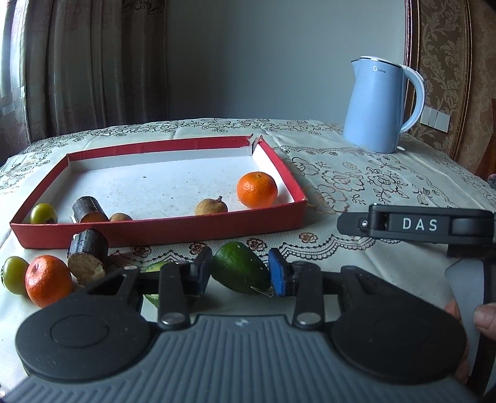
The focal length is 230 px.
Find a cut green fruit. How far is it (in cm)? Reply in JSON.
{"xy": [238, 269], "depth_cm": 14.0}
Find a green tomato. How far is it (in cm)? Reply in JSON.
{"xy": [43, 213], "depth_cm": 17.5}
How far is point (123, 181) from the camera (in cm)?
29.1
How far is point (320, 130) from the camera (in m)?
0.590
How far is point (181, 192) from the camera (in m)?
0.278
